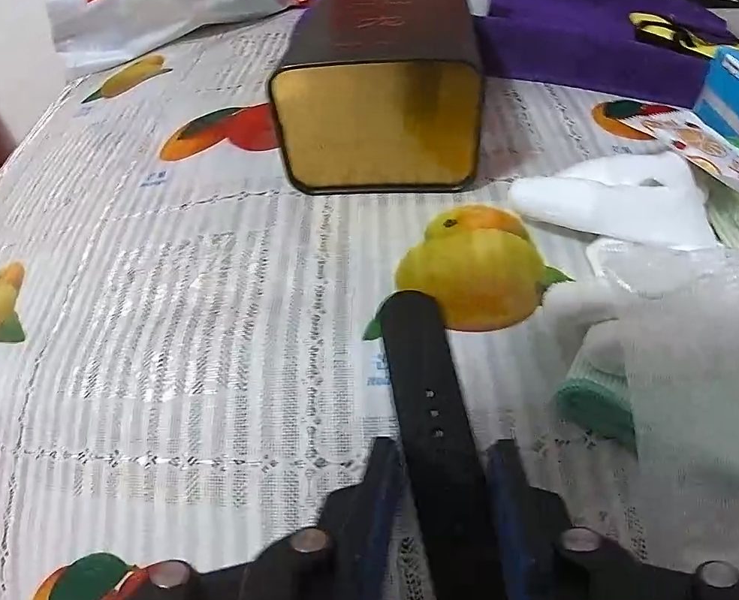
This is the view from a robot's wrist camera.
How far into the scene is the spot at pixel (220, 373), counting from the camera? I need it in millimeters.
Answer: 146
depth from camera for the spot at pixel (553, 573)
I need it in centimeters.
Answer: 6.6
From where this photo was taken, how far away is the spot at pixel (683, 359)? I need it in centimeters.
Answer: 11.2
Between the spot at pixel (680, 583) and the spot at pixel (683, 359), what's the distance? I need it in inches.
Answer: 2.9
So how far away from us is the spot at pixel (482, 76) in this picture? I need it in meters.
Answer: 0.147
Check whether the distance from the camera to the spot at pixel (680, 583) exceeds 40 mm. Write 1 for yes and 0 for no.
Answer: 1
